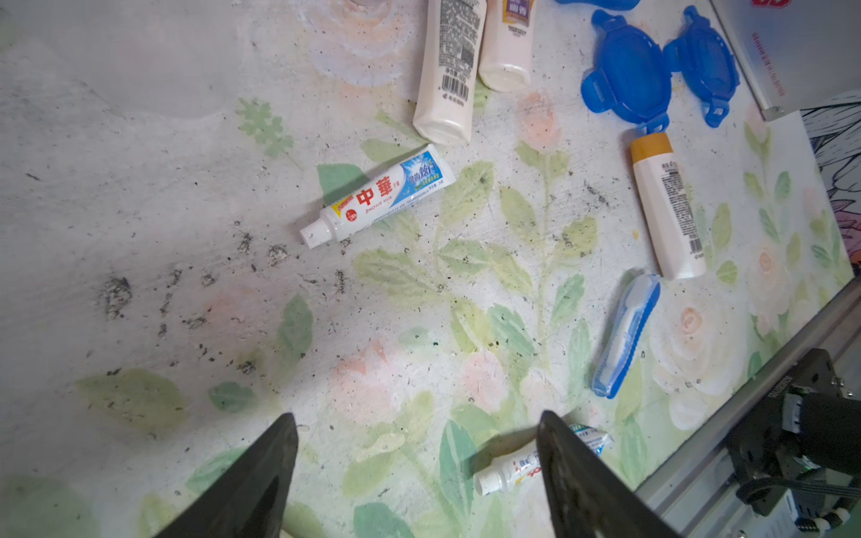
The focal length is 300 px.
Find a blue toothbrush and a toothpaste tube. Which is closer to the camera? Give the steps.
Blue toothbrush: pixel (626, 335), depth ≈ 23.0 cm
Toothpaste tube: pixel (377, 200), depth ≈ 17.1 cm
Comparison: 17.1 < 23.0
Closer to the camera: toothpaste tube
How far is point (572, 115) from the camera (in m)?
0.26
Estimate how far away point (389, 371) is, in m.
0.18
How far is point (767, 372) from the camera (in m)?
0.31
